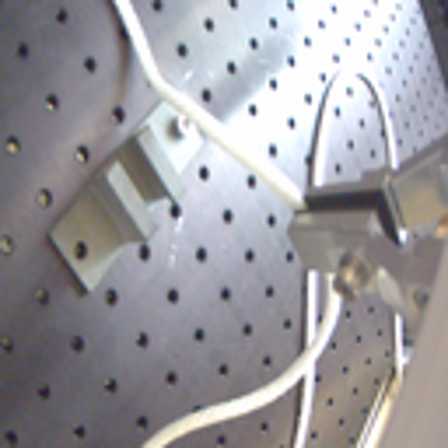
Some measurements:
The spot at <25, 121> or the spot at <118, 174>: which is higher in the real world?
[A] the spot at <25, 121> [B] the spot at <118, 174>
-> B
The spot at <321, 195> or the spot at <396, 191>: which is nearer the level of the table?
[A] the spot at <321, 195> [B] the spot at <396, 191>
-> A
